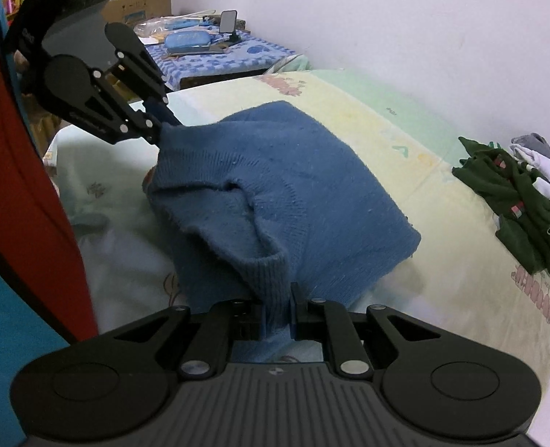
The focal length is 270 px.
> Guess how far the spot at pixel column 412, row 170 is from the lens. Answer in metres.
About 0.382 metres.
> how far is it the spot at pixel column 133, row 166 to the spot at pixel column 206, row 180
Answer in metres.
About 0.211 metres.
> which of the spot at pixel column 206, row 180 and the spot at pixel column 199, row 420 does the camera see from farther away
The spot at pixel column 206, row 180.
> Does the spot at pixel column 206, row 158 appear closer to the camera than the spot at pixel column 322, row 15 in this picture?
Yes.
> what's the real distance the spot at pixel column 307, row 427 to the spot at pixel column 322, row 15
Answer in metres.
About 0.937 metres.
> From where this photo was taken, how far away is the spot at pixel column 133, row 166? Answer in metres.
About 0.304 metres.
